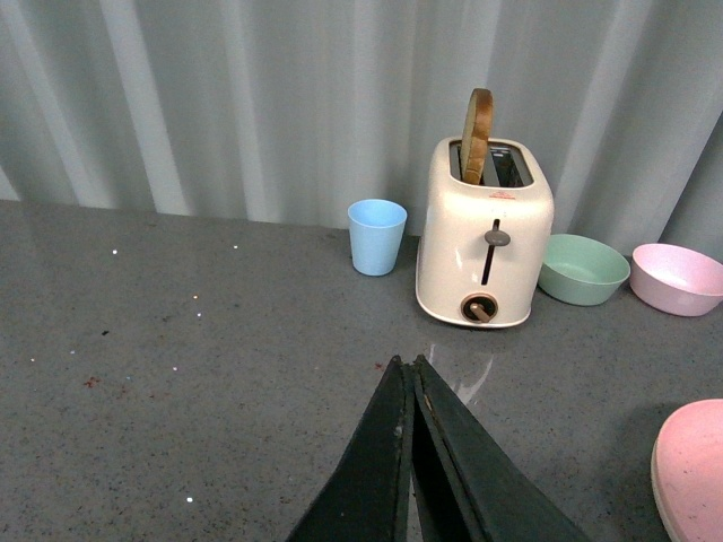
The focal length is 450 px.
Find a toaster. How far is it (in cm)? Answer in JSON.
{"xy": [482, 243], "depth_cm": 45.2}
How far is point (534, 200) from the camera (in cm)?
44.8
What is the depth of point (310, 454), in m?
0.39
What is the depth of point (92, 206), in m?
0.76
